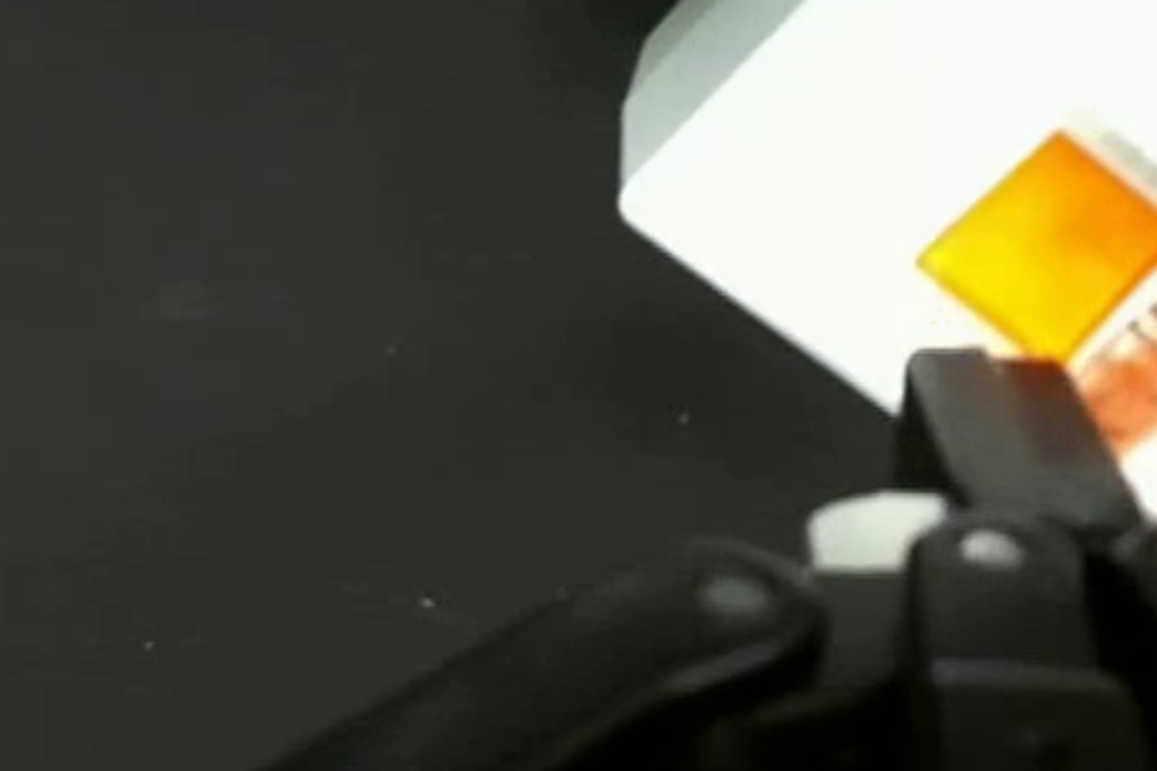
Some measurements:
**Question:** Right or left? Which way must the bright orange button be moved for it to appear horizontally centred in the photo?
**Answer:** left

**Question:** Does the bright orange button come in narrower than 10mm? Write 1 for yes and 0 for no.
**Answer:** 0

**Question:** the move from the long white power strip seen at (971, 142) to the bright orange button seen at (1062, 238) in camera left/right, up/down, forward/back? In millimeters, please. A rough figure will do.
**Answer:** 10 to the right, then 10 down, then 6 forward

